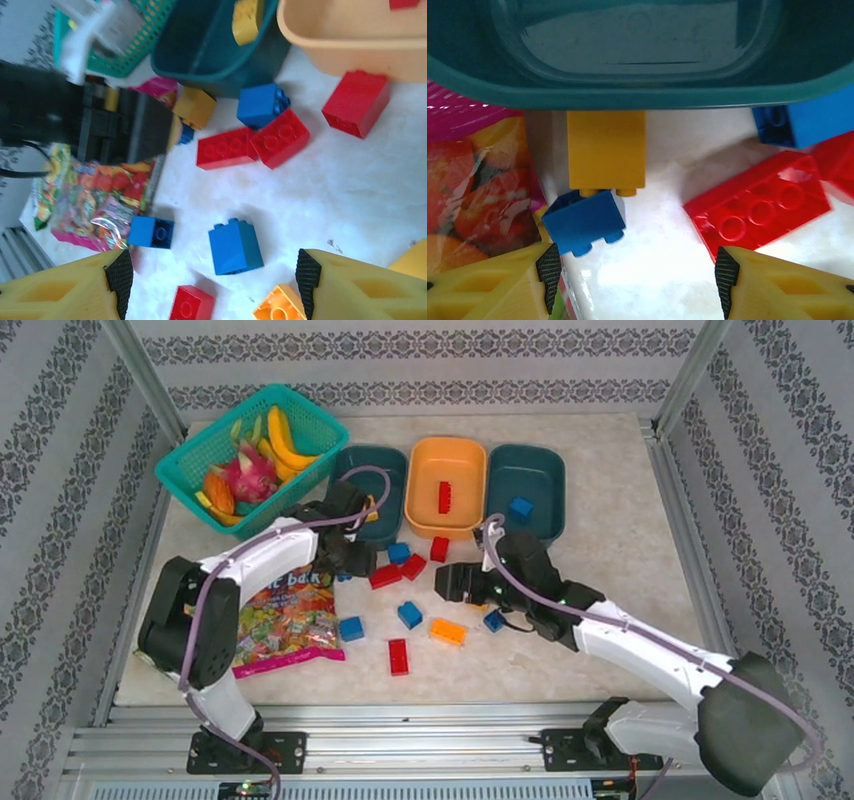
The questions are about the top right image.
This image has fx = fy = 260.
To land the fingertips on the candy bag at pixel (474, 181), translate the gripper 6.3 cm to the left, 2.1 cm up and 1.7 cm forward.
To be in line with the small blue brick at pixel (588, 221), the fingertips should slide 2.1 cm to the left.
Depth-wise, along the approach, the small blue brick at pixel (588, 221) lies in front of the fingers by 2.0 cm.
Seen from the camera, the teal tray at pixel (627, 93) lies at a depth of 7.0 cm.
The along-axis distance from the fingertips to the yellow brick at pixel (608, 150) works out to 2.9 cm.
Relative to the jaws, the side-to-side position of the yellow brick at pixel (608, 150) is 1.2 cm to the left.
